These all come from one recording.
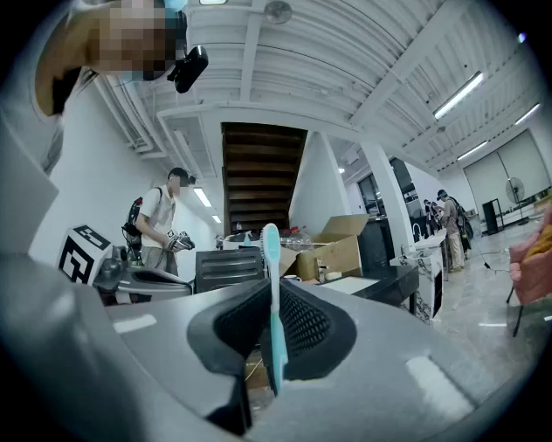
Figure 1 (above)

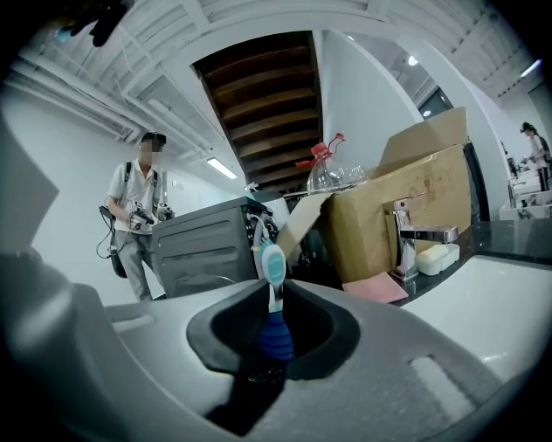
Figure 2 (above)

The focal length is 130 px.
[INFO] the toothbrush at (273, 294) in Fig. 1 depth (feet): 0.4
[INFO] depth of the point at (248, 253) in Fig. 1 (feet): 3.2
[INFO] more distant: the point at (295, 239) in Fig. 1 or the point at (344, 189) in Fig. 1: point at (344, 189) in Fig. 1
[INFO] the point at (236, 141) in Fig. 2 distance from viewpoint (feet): 5.0
